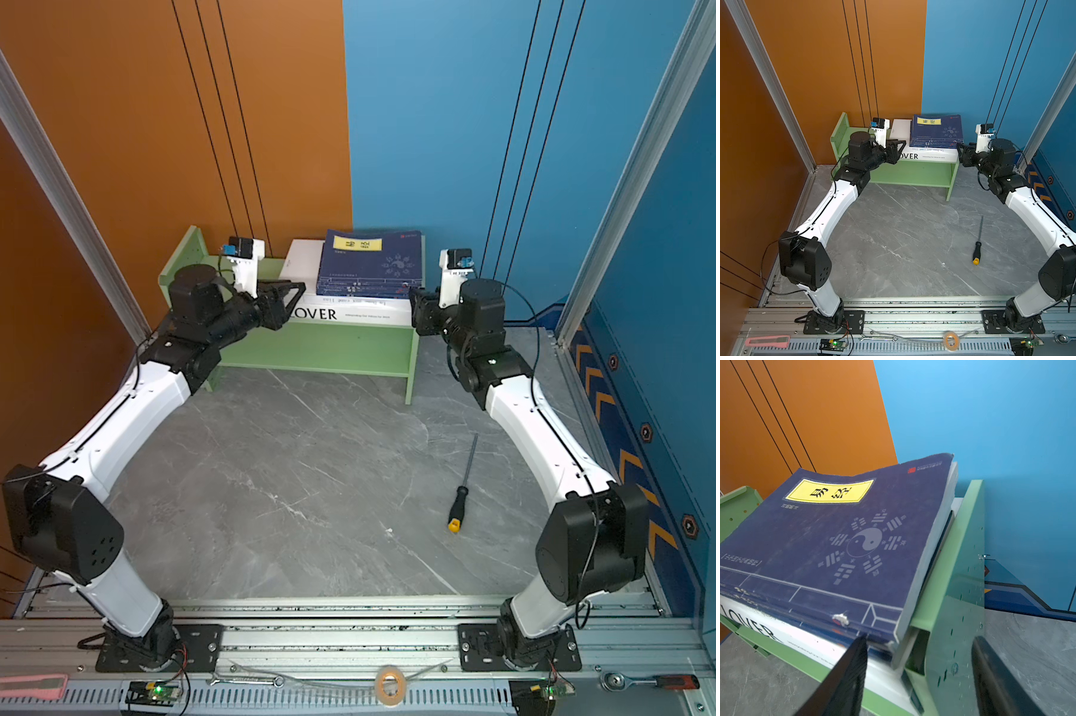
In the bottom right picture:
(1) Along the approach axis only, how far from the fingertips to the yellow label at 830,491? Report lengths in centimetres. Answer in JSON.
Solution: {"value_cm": 13.0}
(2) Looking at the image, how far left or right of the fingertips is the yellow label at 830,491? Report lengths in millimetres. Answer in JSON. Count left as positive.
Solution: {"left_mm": 83}
